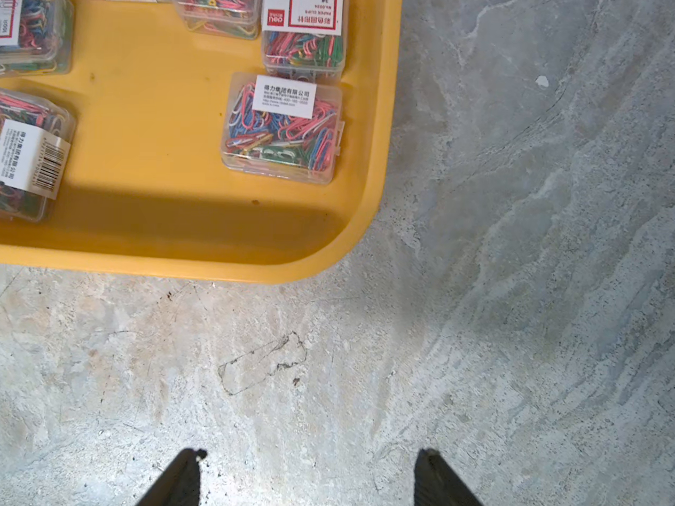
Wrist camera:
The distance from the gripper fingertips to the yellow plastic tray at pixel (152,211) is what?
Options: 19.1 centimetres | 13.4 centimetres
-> 19.1 centimetres
